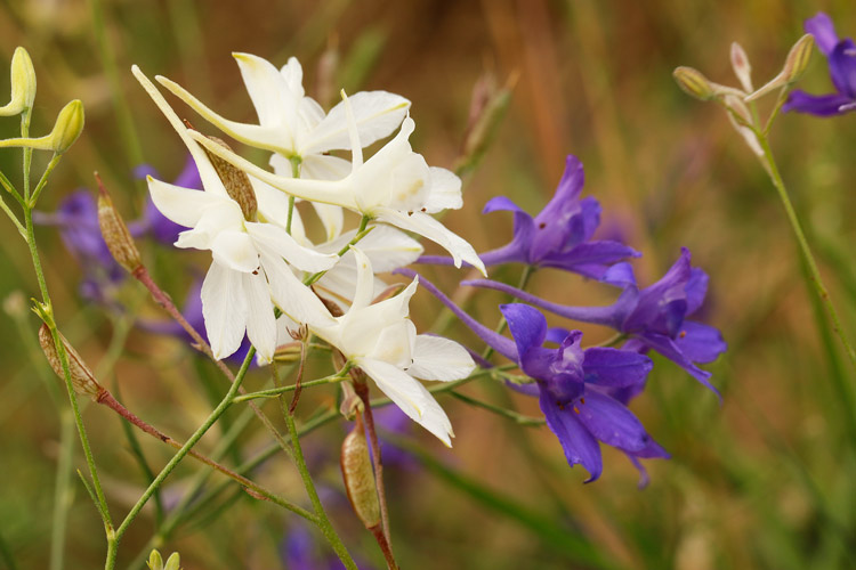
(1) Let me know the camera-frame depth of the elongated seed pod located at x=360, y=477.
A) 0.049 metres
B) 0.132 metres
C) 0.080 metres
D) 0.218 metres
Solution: B)
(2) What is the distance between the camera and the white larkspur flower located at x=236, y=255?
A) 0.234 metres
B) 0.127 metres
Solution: B)
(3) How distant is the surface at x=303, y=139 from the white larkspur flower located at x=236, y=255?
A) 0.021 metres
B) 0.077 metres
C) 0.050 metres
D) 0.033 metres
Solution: A)
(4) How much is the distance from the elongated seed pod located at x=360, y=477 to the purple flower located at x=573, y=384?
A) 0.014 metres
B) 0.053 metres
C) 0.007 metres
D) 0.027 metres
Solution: D)
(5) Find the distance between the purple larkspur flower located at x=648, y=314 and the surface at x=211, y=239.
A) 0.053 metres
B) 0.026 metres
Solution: A)
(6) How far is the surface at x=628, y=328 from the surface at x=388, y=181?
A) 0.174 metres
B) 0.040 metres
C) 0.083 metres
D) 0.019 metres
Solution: B)
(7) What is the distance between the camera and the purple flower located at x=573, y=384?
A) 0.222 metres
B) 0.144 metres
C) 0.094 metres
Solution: B)
